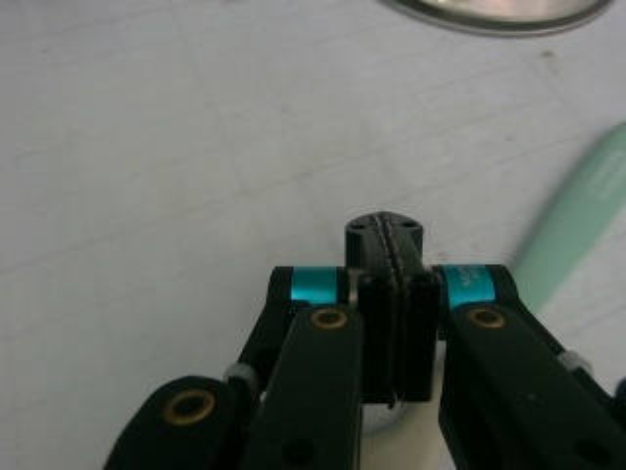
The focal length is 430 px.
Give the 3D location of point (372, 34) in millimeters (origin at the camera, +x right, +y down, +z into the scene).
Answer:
(25, -83, 175)

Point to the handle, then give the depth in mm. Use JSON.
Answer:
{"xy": [585, 206], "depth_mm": 137}

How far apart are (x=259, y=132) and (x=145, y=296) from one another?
0.07 meters

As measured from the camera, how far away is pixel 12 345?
114 millimetres

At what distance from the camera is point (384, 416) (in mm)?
101

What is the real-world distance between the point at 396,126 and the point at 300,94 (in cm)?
3.7

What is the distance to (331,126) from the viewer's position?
0.15 m

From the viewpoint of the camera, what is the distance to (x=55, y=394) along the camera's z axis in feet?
0.36

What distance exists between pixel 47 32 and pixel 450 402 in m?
0.19

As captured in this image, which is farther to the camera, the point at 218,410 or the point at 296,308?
the point at 296,308

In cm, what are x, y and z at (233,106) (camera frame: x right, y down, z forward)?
(-2.8, -4.6, 15.4)

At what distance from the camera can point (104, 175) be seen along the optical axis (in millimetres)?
139

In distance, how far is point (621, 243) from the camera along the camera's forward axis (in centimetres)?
13.1

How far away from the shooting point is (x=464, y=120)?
15.4cm

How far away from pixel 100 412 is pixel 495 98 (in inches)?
6.47

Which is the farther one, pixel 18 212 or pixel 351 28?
pixel 351 28

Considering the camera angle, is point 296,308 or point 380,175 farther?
point 380,175

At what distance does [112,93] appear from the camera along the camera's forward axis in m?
0.16
